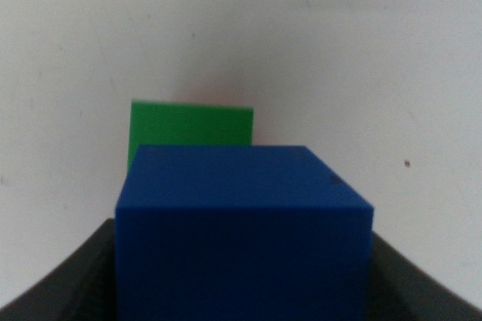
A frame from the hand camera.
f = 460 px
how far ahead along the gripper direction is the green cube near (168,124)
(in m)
0.09

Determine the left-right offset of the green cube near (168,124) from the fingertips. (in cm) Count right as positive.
-2

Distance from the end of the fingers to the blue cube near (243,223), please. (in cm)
3

